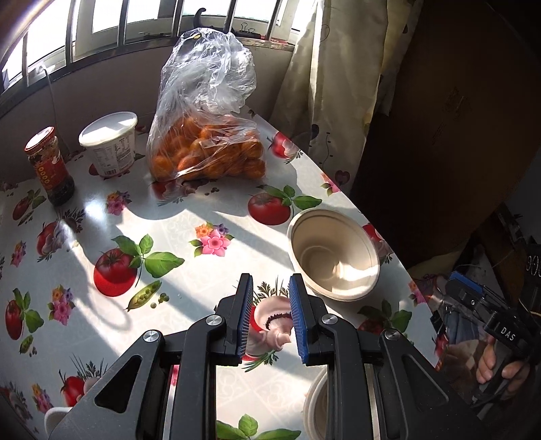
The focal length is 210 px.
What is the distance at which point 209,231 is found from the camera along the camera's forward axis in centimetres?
27.9

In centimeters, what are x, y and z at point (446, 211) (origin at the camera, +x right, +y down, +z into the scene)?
(76.6, -7.0, 65.7)

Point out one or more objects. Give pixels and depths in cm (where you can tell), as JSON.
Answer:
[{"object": "beige paper bowl", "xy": [333, 254], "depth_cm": 29.3}, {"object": "curtain", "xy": [331, 84], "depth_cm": 38.8}, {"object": "white tub", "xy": [109, 143], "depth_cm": 23.9}, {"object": "red-lidded jar", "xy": [51, 165]}]

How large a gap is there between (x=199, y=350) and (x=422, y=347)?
0.353 metres

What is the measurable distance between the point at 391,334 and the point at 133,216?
0.325 metres

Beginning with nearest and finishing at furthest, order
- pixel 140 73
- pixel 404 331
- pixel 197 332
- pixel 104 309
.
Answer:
pixel 197 332 → pixel 104 309 → pixel 404 331 → pixel 140 73

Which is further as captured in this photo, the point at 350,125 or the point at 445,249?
the point at 445,249

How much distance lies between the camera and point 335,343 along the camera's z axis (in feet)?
0.216

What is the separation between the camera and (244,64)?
0.642 feet

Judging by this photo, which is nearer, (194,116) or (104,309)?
(104,309)

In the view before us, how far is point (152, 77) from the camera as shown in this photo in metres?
0.351

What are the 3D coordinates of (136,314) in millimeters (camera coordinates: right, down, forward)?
(-153, 100, 188)

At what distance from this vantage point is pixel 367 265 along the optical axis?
25.5cm

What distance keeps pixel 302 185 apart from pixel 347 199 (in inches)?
3.37

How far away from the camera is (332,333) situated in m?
0.071

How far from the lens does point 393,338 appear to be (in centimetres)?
6.1

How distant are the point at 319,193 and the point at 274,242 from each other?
139 millimetres

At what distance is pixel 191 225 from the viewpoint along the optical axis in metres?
0.276
